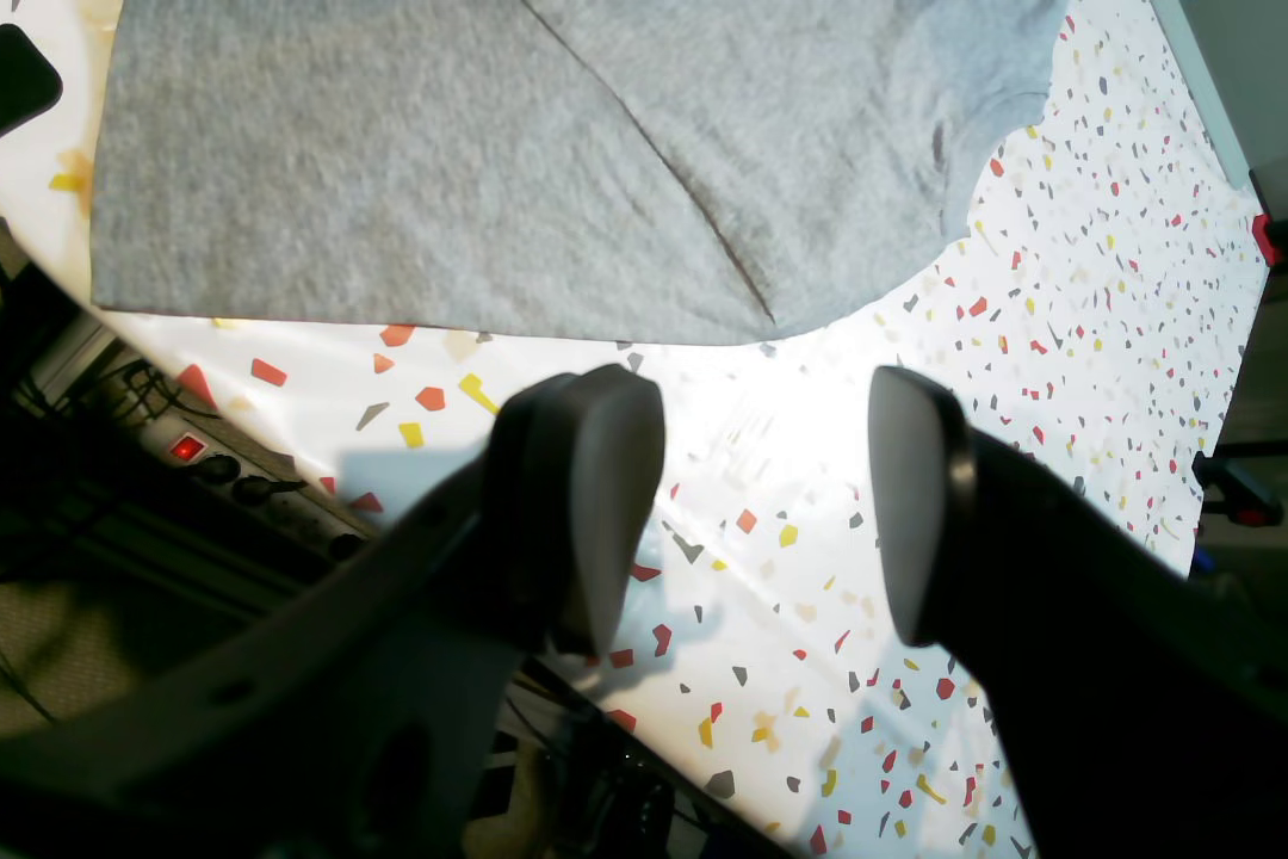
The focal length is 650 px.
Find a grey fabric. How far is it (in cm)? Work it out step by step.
Position in the image: (669, 171)
Edge pixels: (97, 171), (978, 171)
Size in the image = 978 - 97 = 881 px
Actual size: about 42.1 cm
Distance = focal length * actual size / size in the image = 650 * 42.1 / 881 = 31.1 cm
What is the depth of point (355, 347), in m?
0.23
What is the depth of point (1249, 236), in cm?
71.5
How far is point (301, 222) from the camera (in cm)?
21.7
